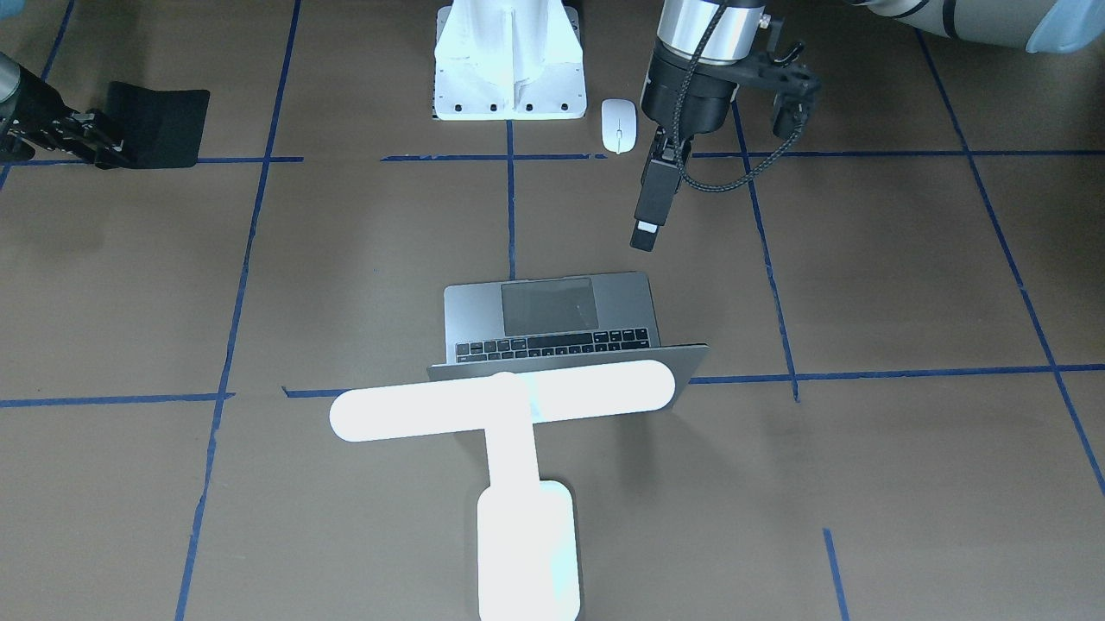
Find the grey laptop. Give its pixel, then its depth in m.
(496, 328), 0.860 m
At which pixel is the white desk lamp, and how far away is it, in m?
(529, 528), 0.435 m
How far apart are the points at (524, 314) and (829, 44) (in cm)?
81.4
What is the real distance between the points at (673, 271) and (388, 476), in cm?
51.0
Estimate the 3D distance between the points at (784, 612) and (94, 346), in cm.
98.6
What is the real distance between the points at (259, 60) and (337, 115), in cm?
19.5
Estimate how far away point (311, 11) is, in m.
1.12
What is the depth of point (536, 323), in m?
0.87
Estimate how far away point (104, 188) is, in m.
0.94
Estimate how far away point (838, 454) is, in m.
0.81
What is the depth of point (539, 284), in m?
0.90
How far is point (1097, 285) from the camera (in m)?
0.95
